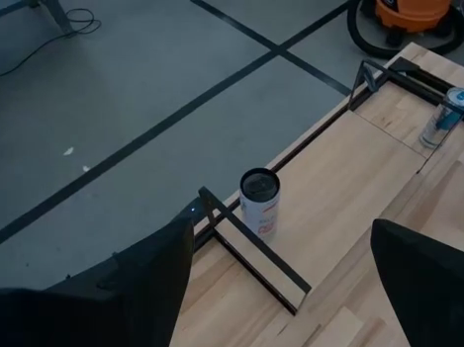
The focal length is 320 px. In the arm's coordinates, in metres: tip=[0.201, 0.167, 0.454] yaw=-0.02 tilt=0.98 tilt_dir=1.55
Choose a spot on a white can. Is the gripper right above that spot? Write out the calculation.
White can: at (258, 181)
Going straight down, the gripper lands: below the picture
Offset right in the picture ≈ -0.017 m
Offset up in the picture ≈ 0.208 m
Picture right, in the arm's axes = (cos(yaw), sin(yaw)) = (cos(-0.02), sin(-0.02)) = (1.000, -0.020)
Picture up, in the arm's axes = (-sin(yaw), cos(yaw)) = (0.020, 1.000)
Move = offset right × picture right + offset up × picture up = -0.017 × (1.000, -0.020) + 0.208 × (0.020, 1.000) = (-0.013, 0.208) m
Goal = tip + move = (0.201, 0.167) + (-0.013, 0.208) = (0.188, 0.375) m
Length of the move = √((-0.013)² + 0.208²) = 0.208 m
Lined up (within 0.02 m)? 0.208 ≥ 0.02, so no
